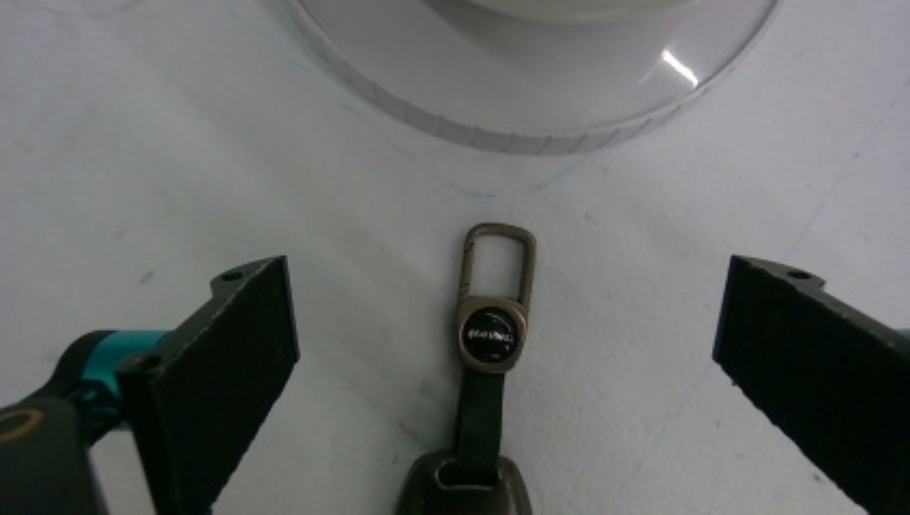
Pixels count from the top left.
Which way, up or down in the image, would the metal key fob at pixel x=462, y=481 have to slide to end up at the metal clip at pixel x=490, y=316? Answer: Up
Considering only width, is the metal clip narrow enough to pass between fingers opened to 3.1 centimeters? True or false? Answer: True
